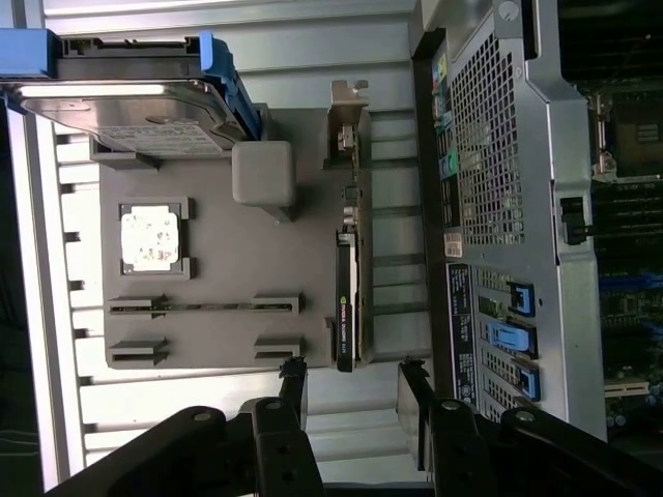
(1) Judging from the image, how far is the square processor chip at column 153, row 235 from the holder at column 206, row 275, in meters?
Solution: About 0.051 m, straight-line.
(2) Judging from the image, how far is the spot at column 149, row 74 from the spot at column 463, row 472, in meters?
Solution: About 0.189 m, straight-line.
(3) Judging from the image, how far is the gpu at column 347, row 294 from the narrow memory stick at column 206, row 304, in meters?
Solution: About 0.130 m, straight-line.
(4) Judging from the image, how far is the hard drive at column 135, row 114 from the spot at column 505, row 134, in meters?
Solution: About 0.189 m, straight-line.
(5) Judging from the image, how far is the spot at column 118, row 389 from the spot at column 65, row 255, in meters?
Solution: About 0.120 m, straight-line.
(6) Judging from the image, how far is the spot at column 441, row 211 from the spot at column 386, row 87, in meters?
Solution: About 0.111 m, straight-line.
